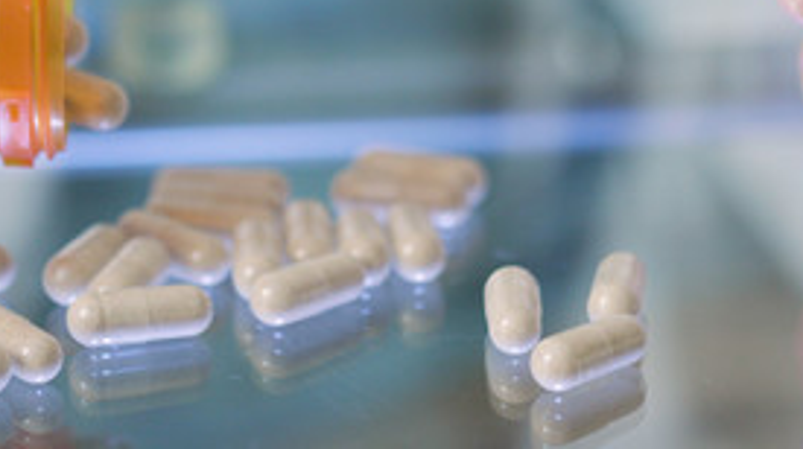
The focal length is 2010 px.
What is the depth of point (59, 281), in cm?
29.3
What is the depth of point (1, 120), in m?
0.267
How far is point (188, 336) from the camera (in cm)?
28.1
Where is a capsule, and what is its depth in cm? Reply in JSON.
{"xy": [141, 316], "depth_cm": 27.5}
